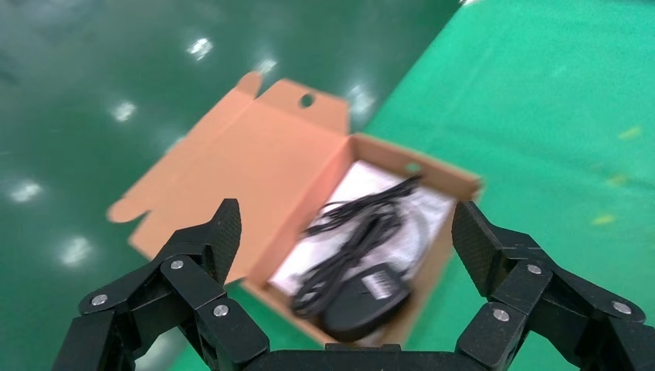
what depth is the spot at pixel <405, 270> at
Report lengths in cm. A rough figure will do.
38 centimeters.
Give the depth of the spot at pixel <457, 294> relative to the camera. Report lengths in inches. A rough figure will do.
14 inches.
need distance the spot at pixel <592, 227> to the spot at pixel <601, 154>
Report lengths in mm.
101 millimeters.
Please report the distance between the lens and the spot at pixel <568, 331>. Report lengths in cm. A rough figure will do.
10 centimeters.
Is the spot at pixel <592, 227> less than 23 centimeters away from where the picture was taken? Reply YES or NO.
NO.
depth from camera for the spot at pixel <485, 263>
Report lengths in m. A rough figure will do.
0.13 meters.
